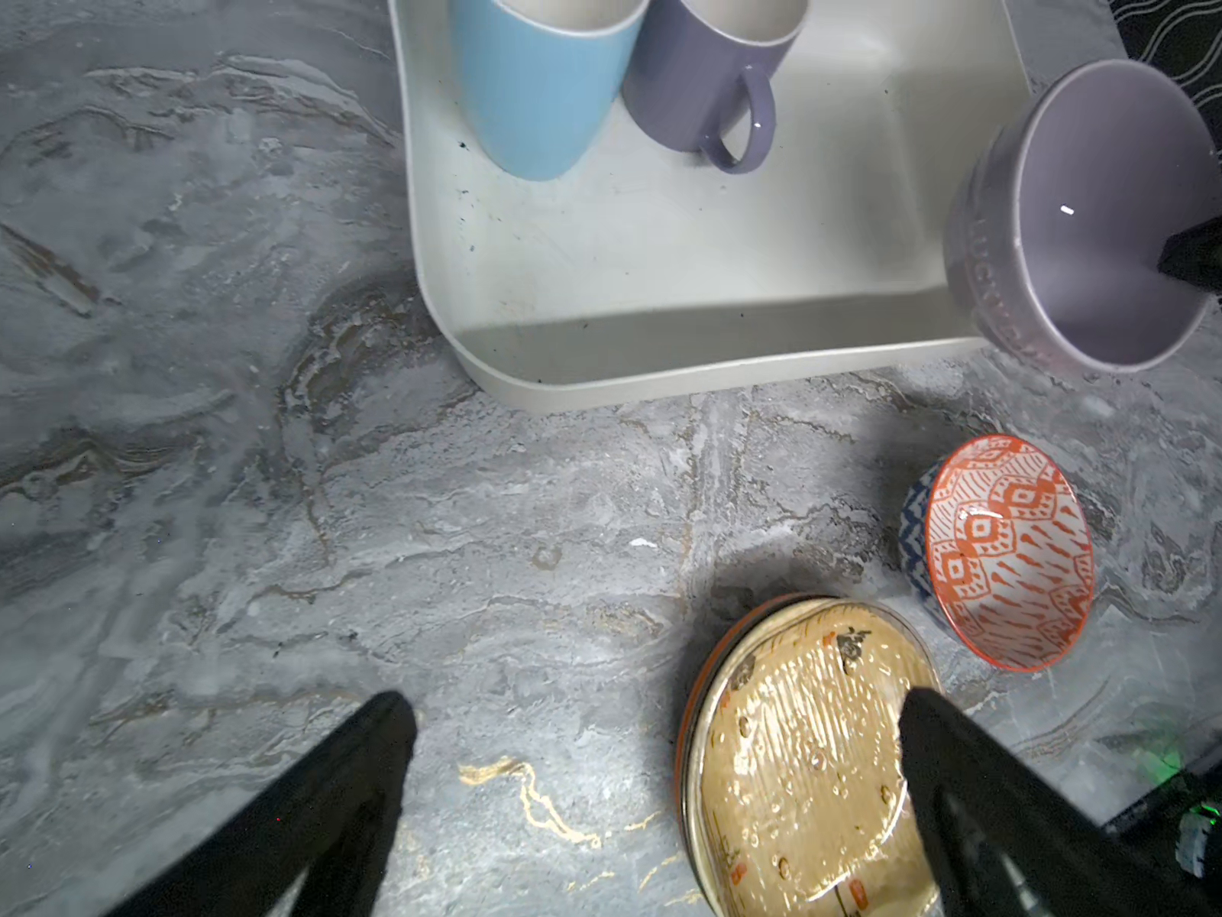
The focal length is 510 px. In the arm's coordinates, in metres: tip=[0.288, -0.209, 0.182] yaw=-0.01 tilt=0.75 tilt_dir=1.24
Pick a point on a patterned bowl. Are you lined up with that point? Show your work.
Patterned bowl: at (994, 529)
Spot straight below the gripper: (555, 625)
Offset right in the picture: about 0.276 m
Offset up in the picture: about 0.046 m
Picture right, in the arm's axes = (cos(yaw), sin(yaw)) = (cos(-0.01), sin(-0.01)) = (1.000, -0.010)
Picture up, in the arm's axes = (-sin(yaw), cos(yaw)) = (0.010, 1.000)
Move = offset right * picture right + offset up * picture up = 0.276 * (1.000, -0.010) + 0.046 * (0.010, 1.000) = (0.276, 0.043) m
Goal = tip + move = (0.288, -0.209) + (0.276, 0.043) = (0.564, -0.166) m
Length of the move = sqrt(0.276^2 + 0.043^2) = 0.279 m
Lined up (within 0.02 m)? 0.279 >= 0.02, so no
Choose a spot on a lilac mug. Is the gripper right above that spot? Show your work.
Lilac mug: at (709, 52)
Spot straight below the gripper: (555, 625)
Offset right in the picture: about 0.055 m
Offset up in the picture: about 0.254 m
Picture right, in the arm's axes = (cos(yaw), sin(yaw)) = (cos(-0.01), sin(-0.01)) = (1.000, -0.010)
Picture up, in the arm's axes = (-sin(yaw), cos(yaw)) = (0.010, 1.000)
Move = offset right * picture right + offset up * picture up = 0.055 * (1.000, -0.010) + 0.254 * (0.010, 1.000) = (0.058, 0.253) m
Goal = tip + move = (0.288, -0.209) + (0.058, 0.253) = (0.346, 0.044) m
Length of the move = sqrt(0.058^2 + 0.253^2) = 0.260 m
Lined up (within 0.02 m)? 0.260 >= 0.02, so no
